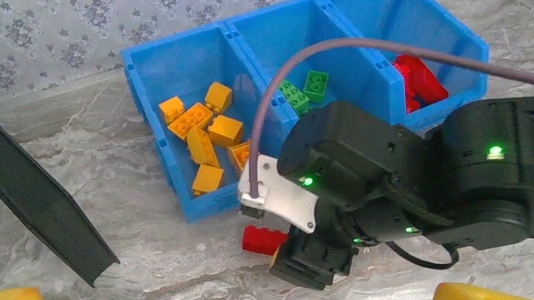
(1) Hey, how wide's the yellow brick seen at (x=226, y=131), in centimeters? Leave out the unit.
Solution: 4.9
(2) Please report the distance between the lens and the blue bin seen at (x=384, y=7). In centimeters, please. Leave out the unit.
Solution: 66.0
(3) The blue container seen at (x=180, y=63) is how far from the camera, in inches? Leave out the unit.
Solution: 22.9
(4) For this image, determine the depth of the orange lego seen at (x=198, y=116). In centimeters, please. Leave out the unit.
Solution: 58.7
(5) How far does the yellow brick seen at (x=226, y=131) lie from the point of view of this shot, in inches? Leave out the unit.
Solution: 21.9
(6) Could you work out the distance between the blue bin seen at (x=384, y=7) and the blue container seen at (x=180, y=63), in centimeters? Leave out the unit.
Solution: 36.0
